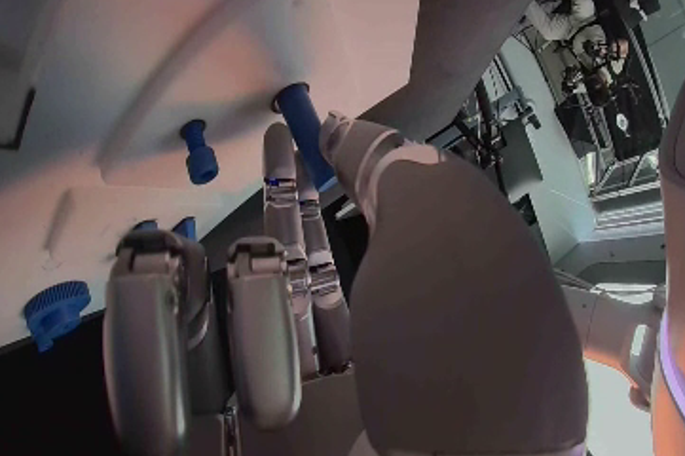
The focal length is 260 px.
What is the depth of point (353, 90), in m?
0.182
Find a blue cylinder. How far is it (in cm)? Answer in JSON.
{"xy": [202, 166], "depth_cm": 9.4}
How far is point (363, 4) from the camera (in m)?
0.107
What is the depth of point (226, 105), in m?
0.106
